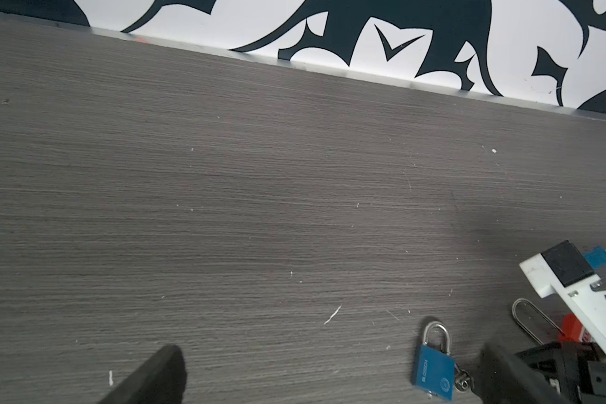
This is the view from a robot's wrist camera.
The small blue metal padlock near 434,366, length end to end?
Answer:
6.6 centimeters
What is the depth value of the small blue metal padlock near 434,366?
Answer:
29.2 centimeters
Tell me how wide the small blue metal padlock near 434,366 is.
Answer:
3.7 centimeters
